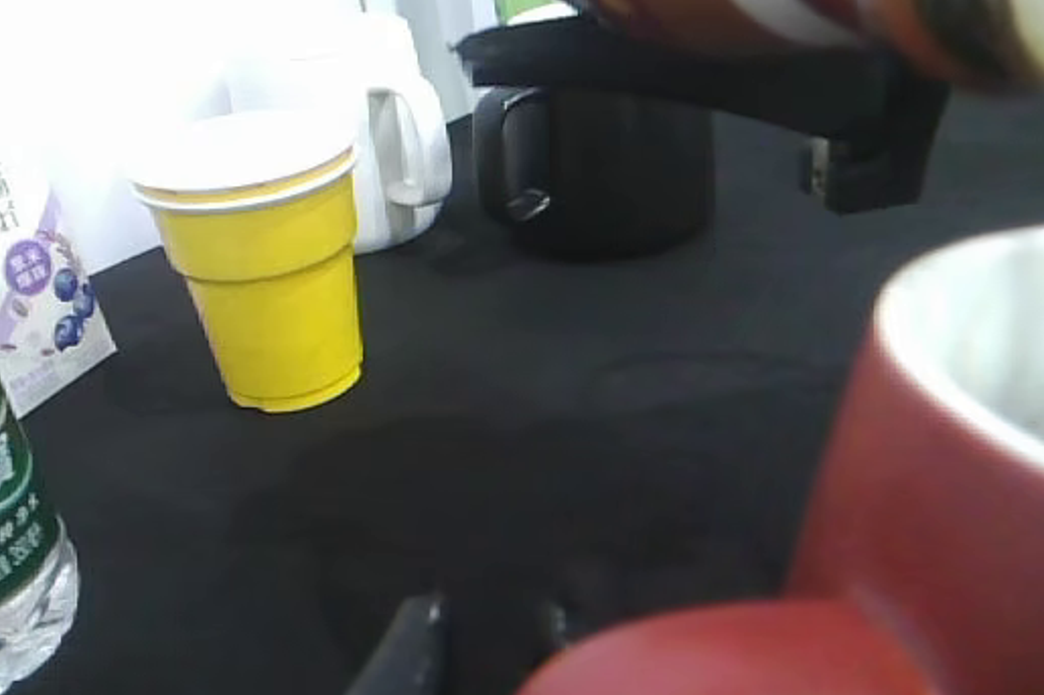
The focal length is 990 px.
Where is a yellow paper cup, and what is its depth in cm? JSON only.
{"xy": [270, 264], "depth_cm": 30.1}
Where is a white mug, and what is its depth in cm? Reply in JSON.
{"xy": [390, 122], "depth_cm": 41.8}
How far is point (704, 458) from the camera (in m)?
0.280
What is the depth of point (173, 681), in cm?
23.0
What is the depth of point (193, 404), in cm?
34.0
